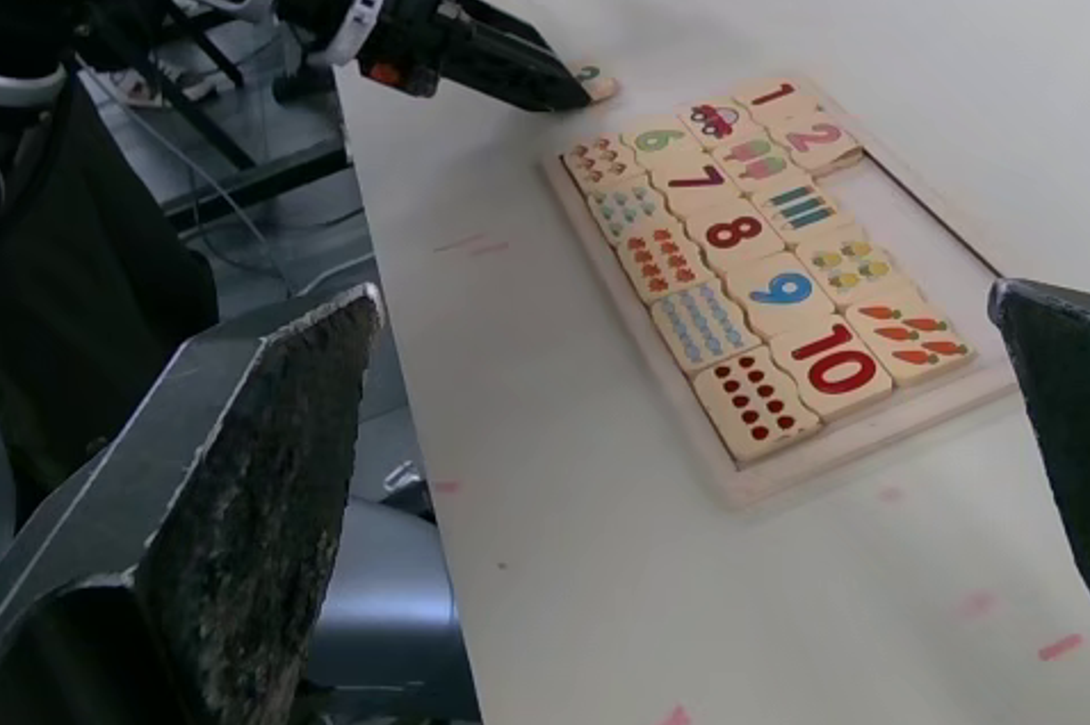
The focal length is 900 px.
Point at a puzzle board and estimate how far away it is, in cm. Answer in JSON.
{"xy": [799, 304], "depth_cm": 30.3}
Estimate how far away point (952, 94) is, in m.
0.381
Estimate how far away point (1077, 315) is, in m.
0.085
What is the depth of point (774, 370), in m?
0.285
